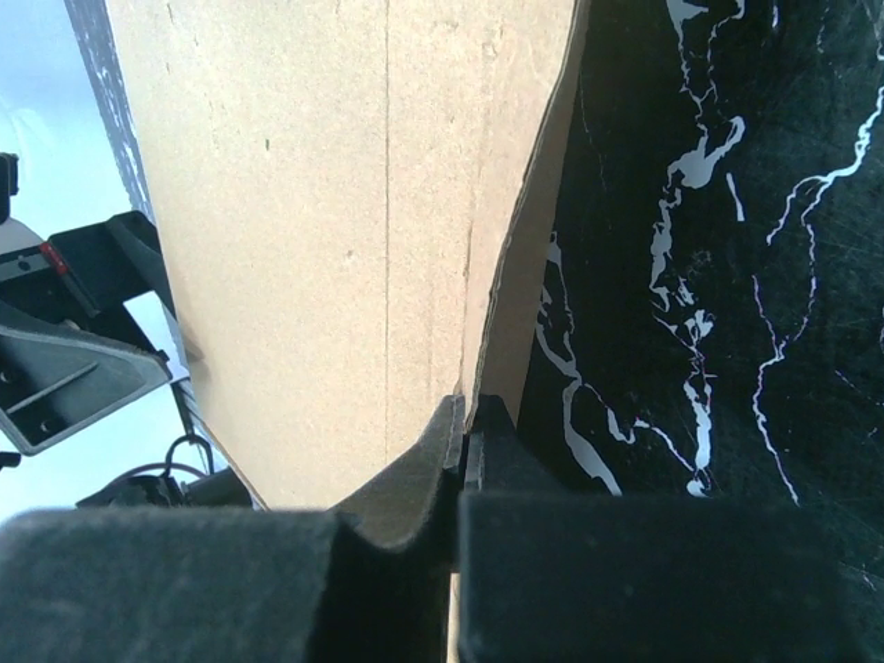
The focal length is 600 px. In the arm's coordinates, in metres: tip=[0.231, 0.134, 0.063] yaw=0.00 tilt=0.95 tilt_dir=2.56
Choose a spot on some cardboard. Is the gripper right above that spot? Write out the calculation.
Cardboard: pixel (343, 120)
Going straight down, the gripper lands at: (613, 349)
Error right in the picture ~ -0.043 m
Error up in the picture ~ 0.066 m
Picture right, in the arm's axes = (cos(yaw), sin(yaw)) = (cos(0.00), sin(0.00)) = (1.000, 0.000)
Picture up, in the arm's axes = (-sin(yaw), cos(yaw)) = (0.000, 1.000)
Move = error right * picture right + error up * picture up = -0.043 * (1.000, 0.000) + 0.066 * (0.000, 1.000) = (-0.043, 0.066) m
Target = tip + move = (0.231, 0.134) + (-0.043, 0.066) = (0.188, 0.200) m
Distance to move = sqrt((-0.043)**2 + 0.066**2) = 0.079 m
Lined up (within 0.02 m)? 0.079 >= 0.02, so no
